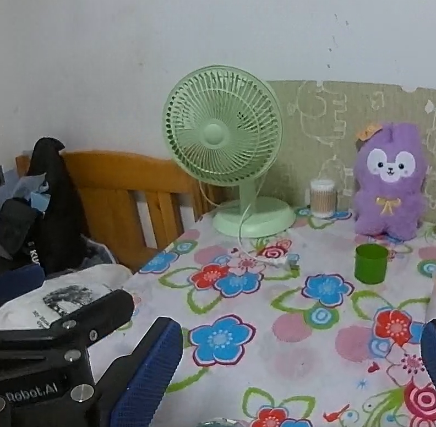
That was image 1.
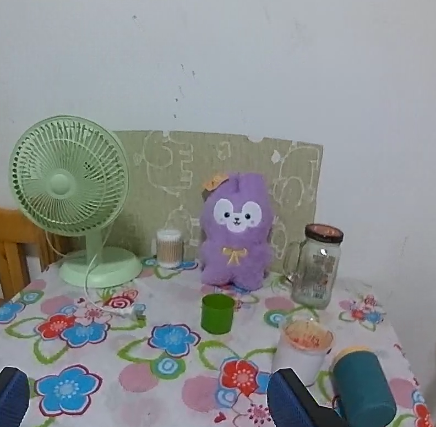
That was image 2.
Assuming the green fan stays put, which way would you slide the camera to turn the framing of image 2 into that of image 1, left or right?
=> left
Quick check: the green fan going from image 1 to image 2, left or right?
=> left
